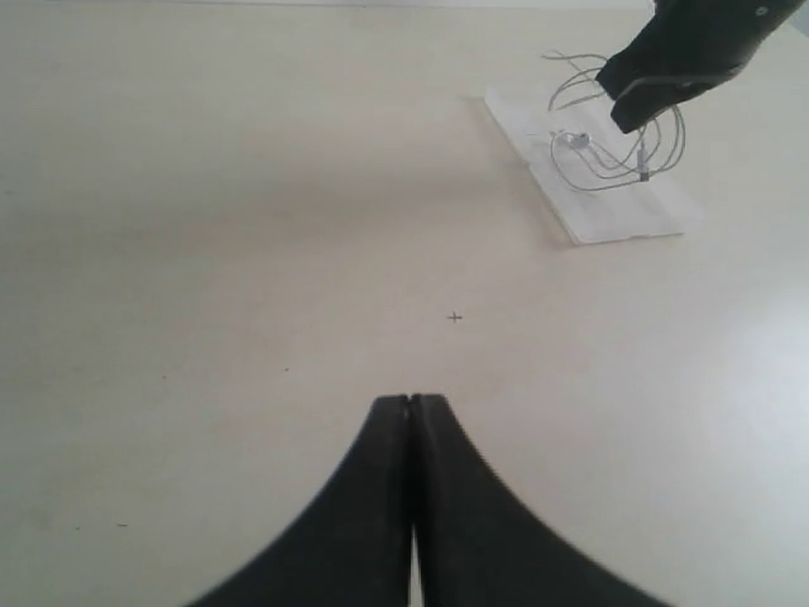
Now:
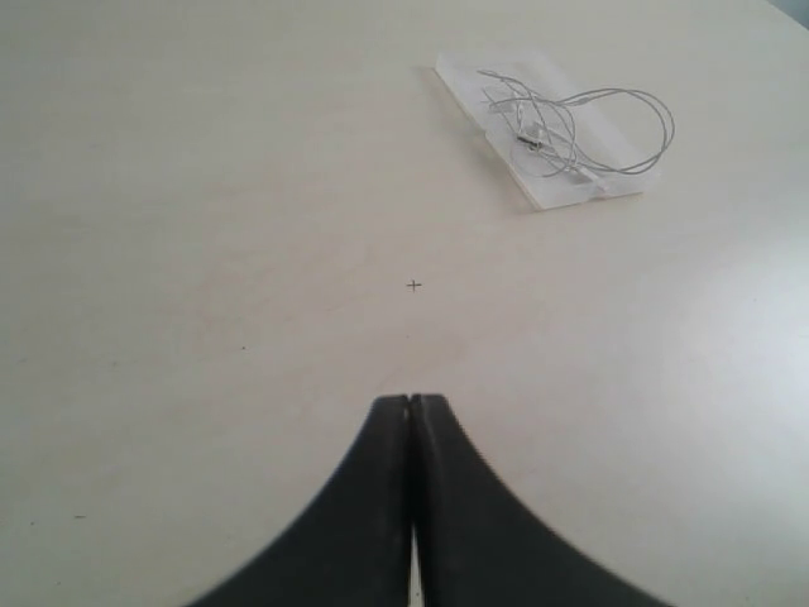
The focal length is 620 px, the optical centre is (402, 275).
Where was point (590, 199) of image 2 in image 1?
[632, 237]
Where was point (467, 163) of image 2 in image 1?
[510, 197]
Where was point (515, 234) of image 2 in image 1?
[555, 270]
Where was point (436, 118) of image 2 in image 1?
[482, 150]
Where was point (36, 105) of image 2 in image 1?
[101, 122]
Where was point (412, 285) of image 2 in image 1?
[453, 317]
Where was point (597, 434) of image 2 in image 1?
[630, 480]
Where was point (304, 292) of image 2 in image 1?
[345, 318]
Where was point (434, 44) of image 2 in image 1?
[482, 76]
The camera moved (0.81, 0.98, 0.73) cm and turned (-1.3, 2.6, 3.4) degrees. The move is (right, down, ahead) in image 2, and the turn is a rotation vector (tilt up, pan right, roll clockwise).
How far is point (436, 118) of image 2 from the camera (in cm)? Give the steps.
Match in image 1: (482, 150)
Lens distortion: small
With the camera's turn undone = (482, 150) rotated by (1.3, -2.6, -3.4) degrees = (446, 132)
Shift in y = 132 - 118 = 14 px
Pixels from centre = 132 - 275 = -143 px
Depth = (focal length * move down - pixels from centre * move ahead) / shift = (620 * 0.98 - (-143) * 0.73) / 14 = (607.6 - (-104.39)) / 14 = 711.99 / 14 = 50.9 cm
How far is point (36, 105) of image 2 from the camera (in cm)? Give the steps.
Match in image 1: (101, 122)
Lens distortion: small
With the camera's turn undone = (101, 122) rotated by (1.3, -2.6, -3.4) degrees = (54, 123)
Shift in x = 54 - 36 = 18 px
Pixels from centre = 54 - 402 = -348 px
Depth = (focal length * move right - pixels from centre * move ahead) / shift = (620 * 0.81 - (-348) * 0.73) / 18 = (502.2 - (-254.04)) / 18 = 756.24 / 18 = 42.0 cm
